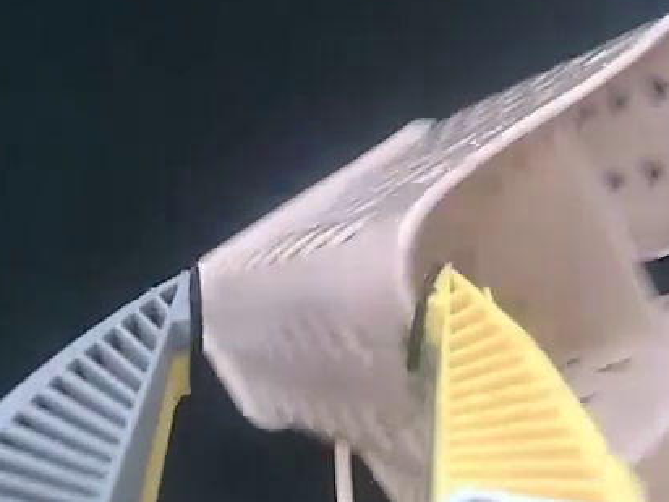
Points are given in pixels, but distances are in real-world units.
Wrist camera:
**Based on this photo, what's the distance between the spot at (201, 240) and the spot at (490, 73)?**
0.192 metres

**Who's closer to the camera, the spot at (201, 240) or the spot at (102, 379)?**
the spot at (102, 379)

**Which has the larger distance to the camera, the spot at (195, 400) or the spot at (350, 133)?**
the spot at (350, 133)

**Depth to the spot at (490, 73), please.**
0.413 metres

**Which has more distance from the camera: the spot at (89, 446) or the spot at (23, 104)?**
the spot at (23, 104)

